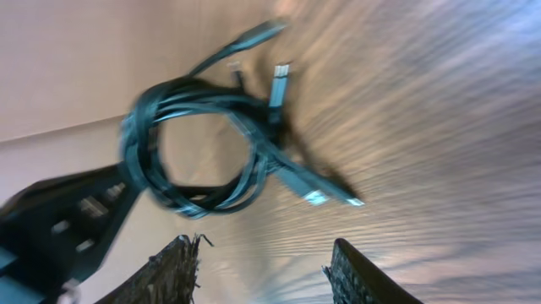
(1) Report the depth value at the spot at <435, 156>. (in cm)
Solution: Roughly 11.8 cm from the viewpoint.
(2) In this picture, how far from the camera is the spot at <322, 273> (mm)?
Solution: The depth is 231 mm.
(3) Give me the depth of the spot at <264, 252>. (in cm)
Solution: That's 32.1 cm.
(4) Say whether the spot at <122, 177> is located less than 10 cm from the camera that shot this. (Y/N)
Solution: N.
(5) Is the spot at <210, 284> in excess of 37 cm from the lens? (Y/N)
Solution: Y.
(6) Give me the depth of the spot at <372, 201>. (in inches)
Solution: Roughly 6.2 in.
